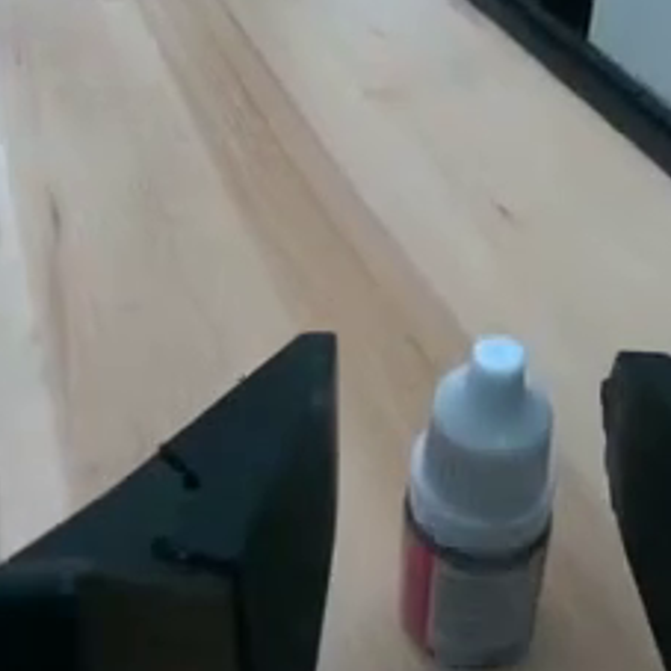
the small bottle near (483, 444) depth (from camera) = 4 in
